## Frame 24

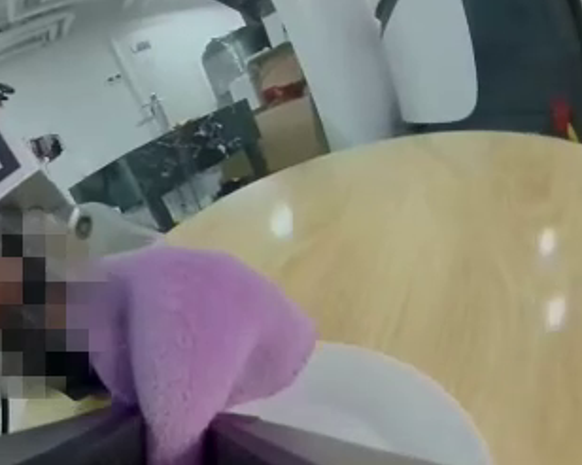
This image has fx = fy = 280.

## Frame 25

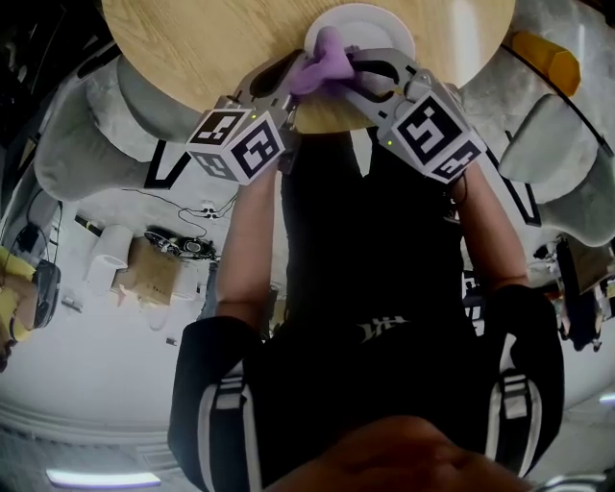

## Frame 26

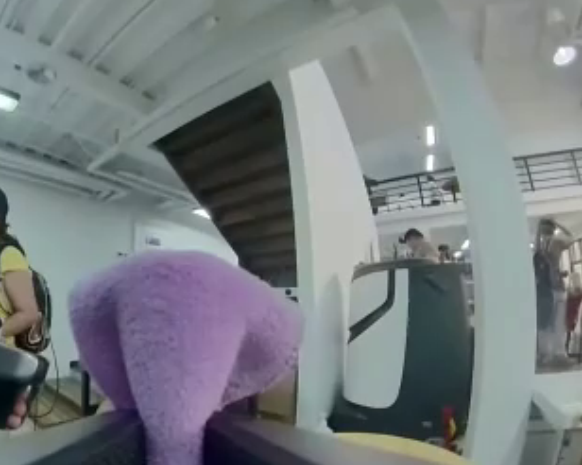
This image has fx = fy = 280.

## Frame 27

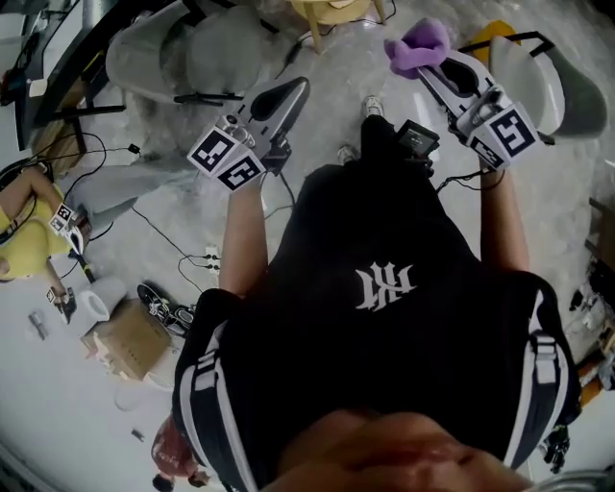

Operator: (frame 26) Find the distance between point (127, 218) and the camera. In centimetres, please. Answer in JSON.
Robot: {"estimate_cm": 324.4}
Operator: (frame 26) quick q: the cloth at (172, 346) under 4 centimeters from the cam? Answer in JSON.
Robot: {"estimate": false}
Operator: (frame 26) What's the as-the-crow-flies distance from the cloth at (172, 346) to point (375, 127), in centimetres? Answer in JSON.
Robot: {"estimate_cm": 502.7}
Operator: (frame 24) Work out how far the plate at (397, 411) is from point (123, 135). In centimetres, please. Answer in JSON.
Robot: {"estimate_cm": 326.2}
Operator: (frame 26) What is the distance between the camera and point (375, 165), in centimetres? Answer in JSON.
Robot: {"estimate_cm": 565.9}
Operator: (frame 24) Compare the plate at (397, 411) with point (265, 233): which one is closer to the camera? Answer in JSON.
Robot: {"estimate": "plate at (397, 411)"}
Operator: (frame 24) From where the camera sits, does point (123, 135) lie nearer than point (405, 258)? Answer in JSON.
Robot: {"estimate": false}
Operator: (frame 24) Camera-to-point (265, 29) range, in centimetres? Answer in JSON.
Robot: {"estimate_cm": 169.7}
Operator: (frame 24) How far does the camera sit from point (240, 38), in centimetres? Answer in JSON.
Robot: {"estimate_cm": 177.7}
